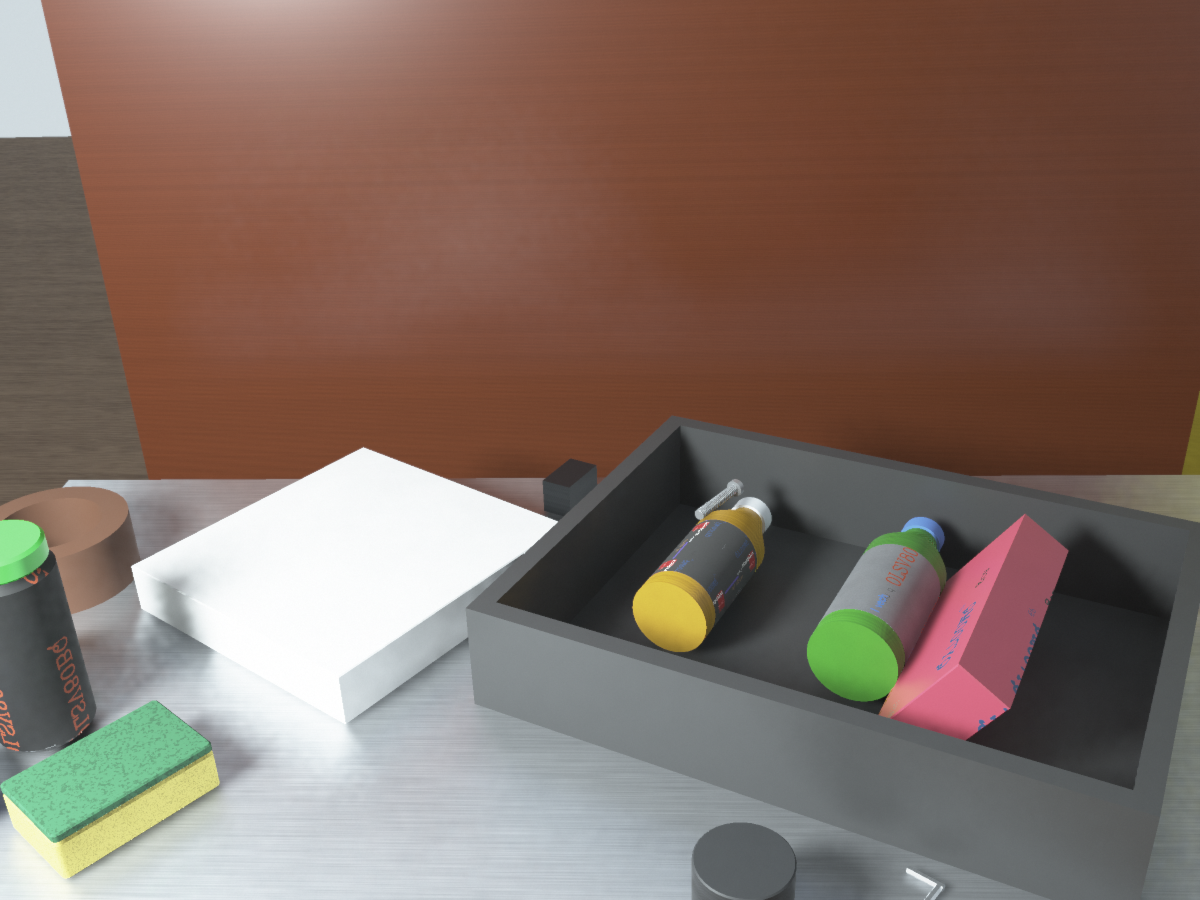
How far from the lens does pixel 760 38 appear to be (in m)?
1.058

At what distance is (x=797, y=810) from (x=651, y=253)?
1.952 ft

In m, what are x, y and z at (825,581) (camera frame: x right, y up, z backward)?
(0.166, -0.097, -0.909)

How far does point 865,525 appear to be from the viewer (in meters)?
0.940

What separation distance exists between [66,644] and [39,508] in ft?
0.791

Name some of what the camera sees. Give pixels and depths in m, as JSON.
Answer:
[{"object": "bolt", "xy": [731, 491], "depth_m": 0.918}, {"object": "bottle", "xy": [702, 576], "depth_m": 0.828}]

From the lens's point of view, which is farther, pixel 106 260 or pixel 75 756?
pixel 106 260

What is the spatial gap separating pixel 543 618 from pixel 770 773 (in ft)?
0.534

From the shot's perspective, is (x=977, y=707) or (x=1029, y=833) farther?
(x=977, y=707)

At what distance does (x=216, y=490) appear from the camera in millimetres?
1065

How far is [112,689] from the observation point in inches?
32.48

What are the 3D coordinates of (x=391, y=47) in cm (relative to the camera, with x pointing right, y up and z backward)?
(-18.1, 35.0, -107.5)

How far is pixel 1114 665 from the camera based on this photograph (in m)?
0.812

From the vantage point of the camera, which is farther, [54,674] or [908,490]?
[908,490]

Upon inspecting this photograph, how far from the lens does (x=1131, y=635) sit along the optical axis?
84.1 centimetres

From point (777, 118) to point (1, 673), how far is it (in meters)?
0.754

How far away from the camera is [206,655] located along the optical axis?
0.855 metres

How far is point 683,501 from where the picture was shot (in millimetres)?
1013
